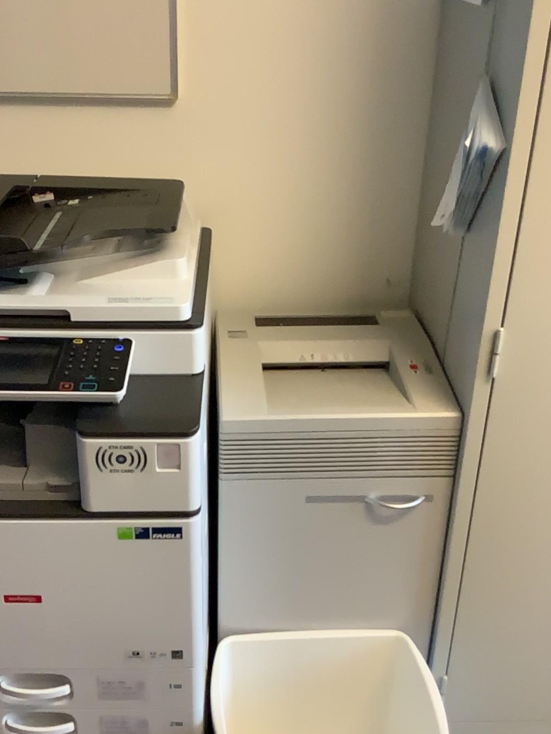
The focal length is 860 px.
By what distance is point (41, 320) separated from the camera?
138 cm

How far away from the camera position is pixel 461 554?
1679 millimetres

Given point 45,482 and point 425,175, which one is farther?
point 425,175

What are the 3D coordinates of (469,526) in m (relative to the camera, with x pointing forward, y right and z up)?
(1.64, 0.37, -0.30)

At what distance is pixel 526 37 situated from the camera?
50.3 inches

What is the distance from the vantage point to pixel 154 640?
146 cm

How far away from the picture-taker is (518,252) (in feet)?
4.62

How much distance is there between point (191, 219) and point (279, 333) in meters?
0.31

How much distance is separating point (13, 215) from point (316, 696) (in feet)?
3.77

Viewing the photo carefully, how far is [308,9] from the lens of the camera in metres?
1.67

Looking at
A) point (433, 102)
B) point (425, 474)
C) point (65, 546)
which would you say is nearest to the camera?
point (65, 546)

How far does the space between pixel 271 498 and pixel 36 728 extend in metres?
0.60

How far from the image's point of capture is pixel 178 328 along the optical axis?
54.9 inches

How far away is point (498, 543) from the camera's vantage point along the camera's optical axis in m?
1.67

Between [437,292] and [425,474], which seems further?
[437,292]

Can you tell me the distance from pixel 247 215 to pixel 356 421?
56 cm

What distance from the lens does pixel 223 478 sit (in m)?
1.57

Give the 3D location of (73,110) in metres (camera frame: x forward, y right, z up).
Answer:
(1.71, -0.41, 0.52)

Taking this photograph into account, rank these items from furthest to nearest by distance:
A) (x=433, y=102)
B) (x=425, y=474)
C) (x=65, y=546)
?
(x=433, y=102) → (x=425, y=474) → (x=65, y=546)

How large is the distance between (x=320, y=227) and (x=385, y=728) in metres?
1.09

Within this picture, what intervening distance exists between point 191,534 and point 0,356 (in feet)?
1.35

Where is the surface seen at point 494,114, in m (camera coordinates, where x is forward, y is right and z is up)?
(1.36, 0.34, 0.39)

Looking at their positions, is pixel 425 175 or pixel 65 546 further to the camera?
pixel 425 175
